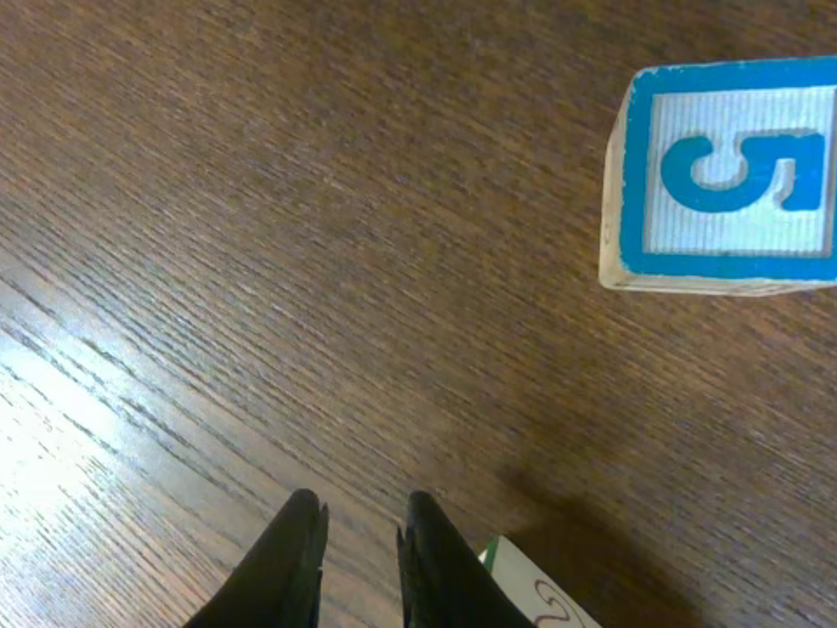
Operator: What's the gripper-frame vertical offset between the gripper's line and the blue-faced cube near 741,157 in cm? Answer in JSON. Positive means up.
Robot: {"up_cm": 5.8}
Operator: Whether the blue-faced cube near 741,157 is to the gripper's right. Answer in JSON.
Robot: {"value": true}
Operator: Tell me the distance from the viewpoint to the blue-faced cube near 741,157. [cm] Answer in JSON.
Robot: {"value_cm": 7.7}
